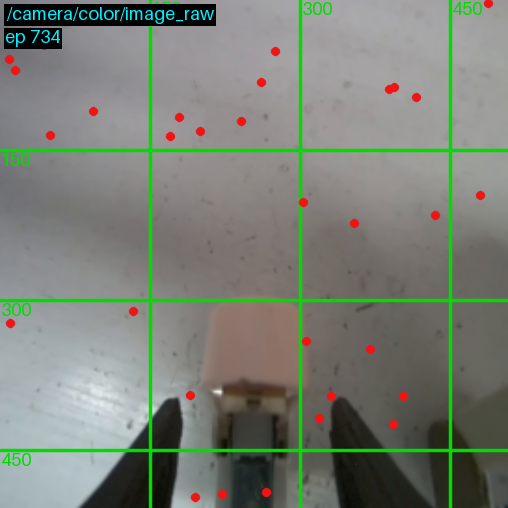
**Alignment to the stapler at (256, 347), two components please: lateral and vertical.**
0.00 metres to the right, 0.05 metres up.

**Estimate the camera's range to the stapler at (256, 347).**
Approx. 0.05 metres.

